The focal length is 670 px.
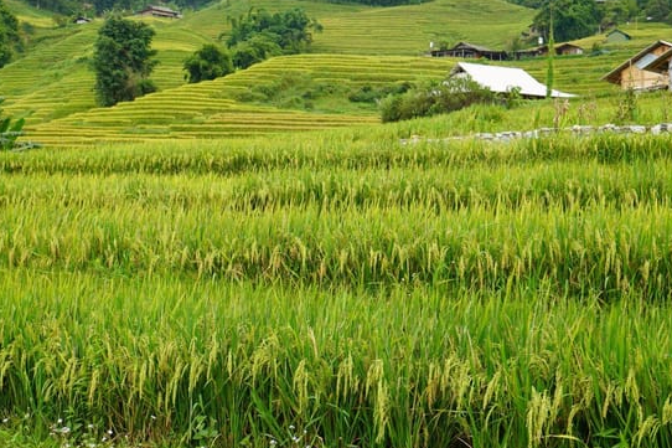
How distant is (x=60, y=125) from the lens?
39877 mm

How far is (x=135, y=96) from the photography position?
50.2m

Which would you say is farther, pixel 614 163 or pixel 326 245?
pixel 614 163

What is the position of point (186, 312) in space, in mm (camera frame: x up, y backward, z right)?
(-452, -3526, -780)

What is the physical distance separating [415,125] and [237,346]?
1575cm

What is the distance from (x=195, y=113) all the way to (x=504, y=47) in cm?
4142

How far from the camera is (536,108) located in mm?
19337

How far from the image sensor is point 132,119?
1589 inches

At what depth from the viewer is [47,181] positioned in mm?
10254

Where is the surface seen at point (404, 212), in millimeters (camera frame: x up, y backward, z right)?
(115, -6310, 638)

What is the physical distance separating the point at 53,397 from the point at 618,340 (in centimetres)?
267

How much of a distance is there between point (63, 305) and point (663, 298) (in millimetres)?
3789

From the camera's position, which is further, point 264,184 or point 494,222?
point 264,184

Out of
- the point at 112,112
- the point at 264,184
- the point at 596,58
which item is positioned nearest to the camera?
the point at 264,184

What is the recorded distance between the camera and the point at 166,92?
46.8 m

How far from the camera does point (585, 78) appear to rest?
48778mm

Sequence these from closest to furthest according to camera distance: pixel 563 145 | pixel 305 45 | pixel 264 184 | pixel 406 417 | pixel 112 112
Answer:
1. pixel 406 417
2. pixel 264 184
3. pixel 563 145
4. pixel 112 112
5. pixel 305 45

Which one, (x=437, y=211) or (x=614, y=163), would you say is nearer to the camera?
(x=437, y=211)

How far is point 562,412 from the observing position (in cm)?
279

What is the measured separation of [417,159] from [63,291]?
7861mm

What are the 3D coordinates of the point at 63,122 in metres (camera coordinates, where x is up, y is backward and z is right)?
(6.46, -41.54, -17.29)

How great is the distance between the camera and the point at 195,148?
14.6 m

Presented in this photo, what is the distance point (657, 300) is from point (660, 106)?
46.5 ft
